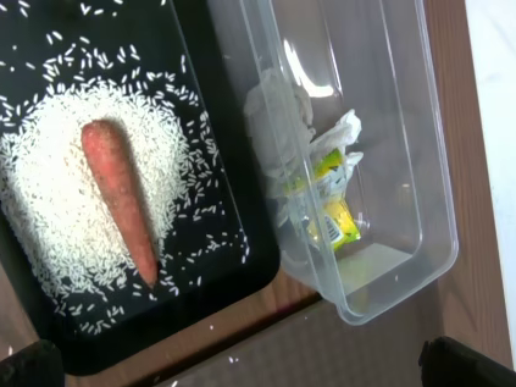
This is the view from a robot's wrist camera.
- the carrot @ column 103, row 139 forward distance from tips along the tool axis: 19 cm
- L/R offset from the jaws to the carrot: Left by 9 cm
